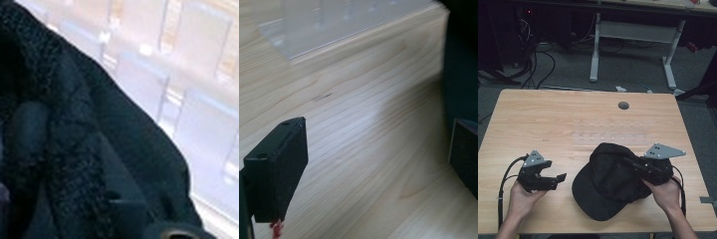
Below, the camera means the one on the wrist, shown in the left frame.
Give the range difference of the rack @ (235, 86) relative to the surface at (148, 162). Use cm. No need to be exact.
The rack @ (235, 86) is 20 cm farther back.

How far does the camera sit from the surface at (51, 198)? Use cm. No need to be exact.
Maybe 9 cm.

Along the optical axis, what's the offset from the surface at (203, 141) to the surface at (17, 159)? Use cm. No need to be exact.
-17 cm.

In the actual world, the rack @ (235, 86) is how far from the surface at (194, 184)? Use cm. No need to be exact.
7 cm

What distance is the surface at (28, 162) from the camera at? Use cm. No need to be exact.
It's roughly 9 cm from the lens.

